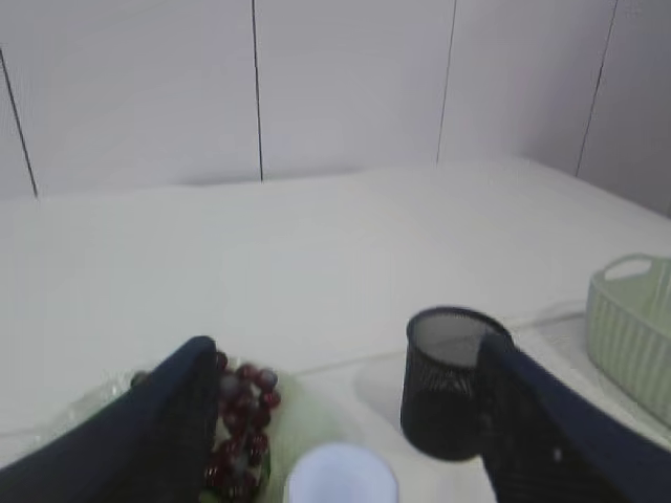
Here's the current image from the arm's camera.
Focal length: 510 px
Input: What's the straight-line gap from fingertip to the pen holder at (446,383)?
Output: 30.1cm
